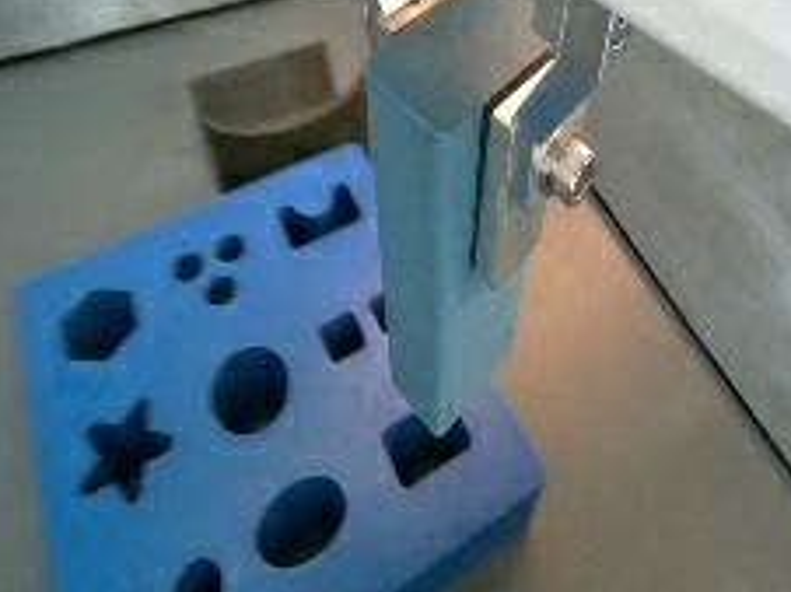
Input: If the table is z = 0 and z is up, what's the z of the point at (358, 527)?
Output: About 1.9 inches.
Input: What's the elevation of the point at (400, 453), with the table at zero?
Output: About 0.9 inches.
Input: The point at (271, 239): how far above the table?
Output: About 1.9 inches.
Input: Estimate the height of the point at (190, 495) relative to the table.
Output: About 1.9 inches.
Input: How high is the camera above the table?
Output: About 12.1 inches.
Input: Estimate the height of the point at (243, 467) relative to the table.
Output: About 1.9 inches.
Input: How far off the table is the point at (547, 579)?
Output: About 0.0 inches.
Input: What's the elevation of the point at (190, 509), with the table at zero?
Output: About 2.0 inches.
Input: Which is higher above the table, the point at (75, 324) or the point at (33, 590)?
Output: The point at (75, 324).
